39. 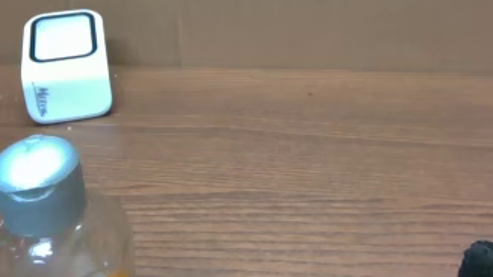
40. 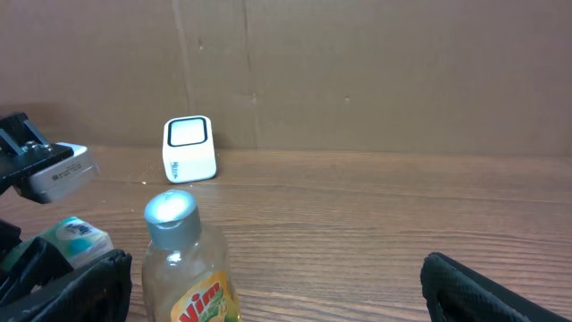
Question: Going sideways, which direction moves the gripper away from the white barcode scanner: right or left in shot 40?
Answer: right

